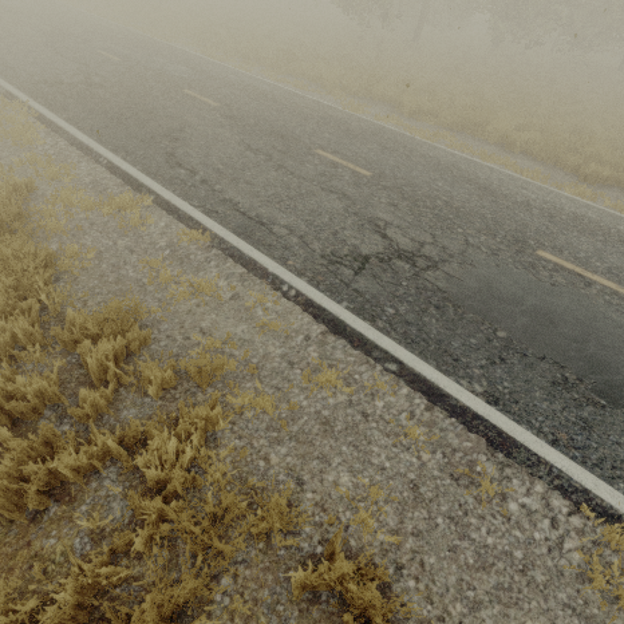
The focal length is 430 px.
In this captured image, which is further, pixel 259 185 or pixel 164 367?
pixel 259 185

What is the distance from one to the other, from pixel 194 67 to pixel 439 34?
25.0m

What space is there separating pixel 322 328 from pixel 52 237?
406 centimetres

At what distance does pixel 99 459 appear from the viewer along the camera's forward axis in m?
3.52

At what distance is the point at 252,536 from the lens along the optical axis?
10.7 feet

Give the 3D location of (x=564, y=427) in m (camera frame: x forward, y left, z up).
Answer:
(4.22, -2.53, -1.16)

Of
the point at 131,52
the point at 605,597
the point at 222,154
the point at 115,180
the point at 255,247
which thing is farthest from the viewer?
the point at 131,52

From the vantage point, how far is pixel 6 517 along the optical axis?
325cm

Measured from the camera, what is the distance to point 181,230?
6.57m

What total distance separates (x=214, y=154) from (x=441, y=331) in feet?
19.3

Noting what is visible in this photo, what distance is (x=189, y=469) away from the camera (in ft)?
11.9

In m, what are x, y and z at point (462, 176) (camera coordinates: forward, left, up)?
(9.34, -3.27, 2.93)

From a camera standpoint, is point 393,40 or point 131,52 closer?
point 131,52

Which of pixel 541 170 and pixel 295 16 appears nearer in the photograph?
pixel 541 170

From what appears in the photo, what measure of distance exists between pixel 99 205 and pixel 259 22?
2269cm

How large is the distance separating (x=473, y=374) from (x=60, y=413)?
4.14 meters

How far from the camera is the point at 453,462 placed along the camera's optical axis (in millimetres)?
3967

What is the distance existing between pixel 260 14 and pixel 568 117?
21.7 m

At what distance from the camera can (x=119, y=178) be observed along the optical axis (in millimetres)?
7663

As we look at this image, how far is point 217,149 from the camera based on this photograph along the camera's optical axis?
28.8 feet

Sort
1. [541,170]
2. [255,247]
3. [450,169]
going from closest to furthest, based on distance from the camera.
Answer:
[255,247]
[450,169]
[541,170]

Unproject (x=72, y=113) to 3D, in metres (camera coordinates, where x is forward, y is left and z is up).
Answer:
(9.60, 5.24, 4.35)
